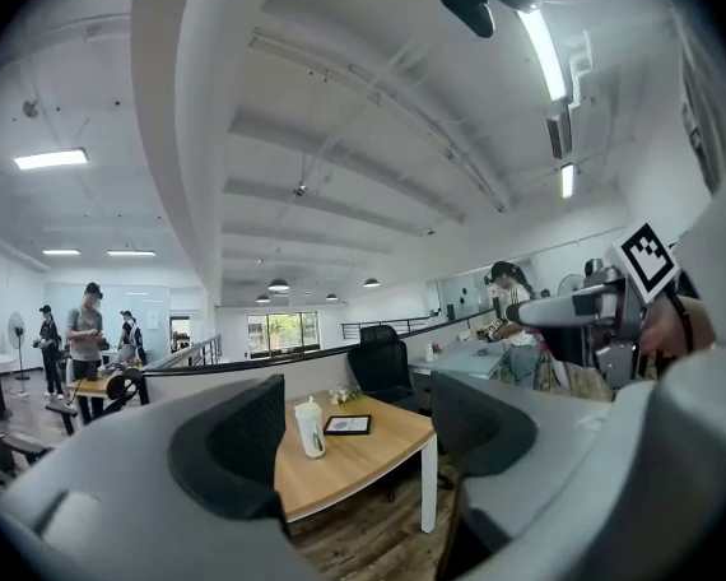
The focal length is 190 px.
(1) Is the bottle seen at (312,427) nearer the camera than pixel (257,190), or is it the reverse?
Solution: The bottle seen at (312,427)
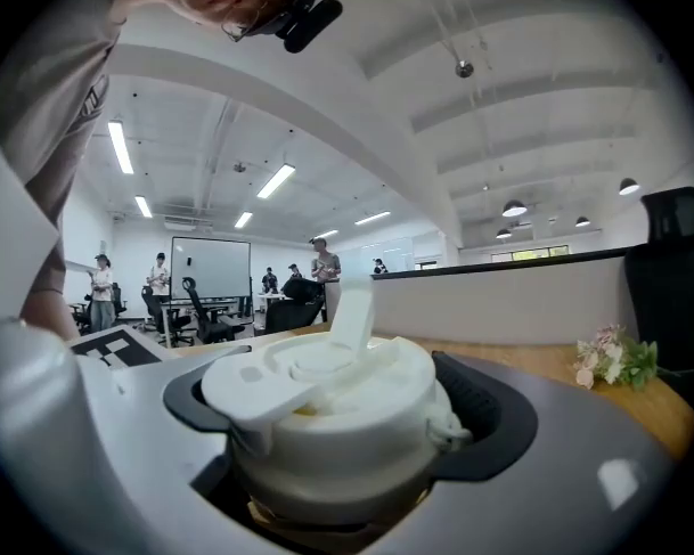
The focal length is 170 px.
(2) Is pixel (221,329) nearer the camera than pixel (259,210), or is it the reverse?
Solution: Pixel (221,329)
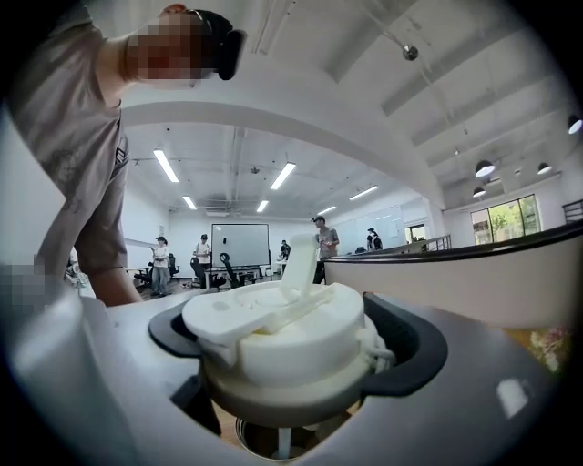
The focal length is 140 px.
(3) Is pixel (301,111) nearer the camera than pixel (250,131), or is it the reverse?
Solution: Pixel (301,111)
